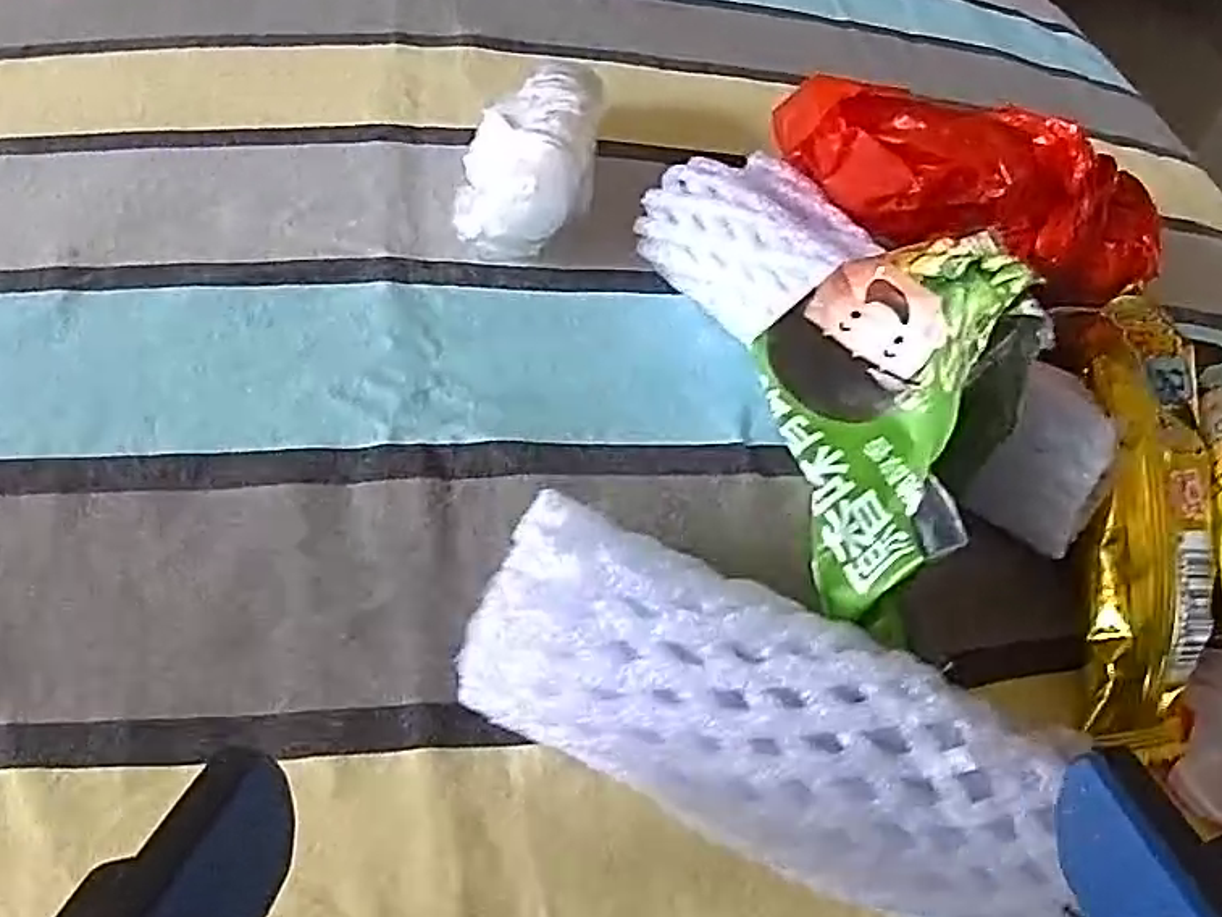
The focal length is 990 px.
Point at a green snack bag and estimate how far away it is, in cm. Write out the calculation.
Location: (874, 360)
Endpoints: (813, 581), (925, 242)
Apparent size = sqrt((925 - 813)**2 + (581 - 242)**2) = 357 px
Actual size ~ 5.9 cm
Distance from the camera = focal length * actual size / apparent size = 990 * 5.9 / 357 = 16.4 cm
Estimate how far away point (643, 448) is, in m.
0.20
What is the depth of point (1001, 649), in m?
0.19
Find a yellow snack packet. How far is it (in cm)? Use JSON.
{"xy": [1143, 551], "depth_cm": 17.9}
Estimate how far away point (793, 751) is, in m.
0.14
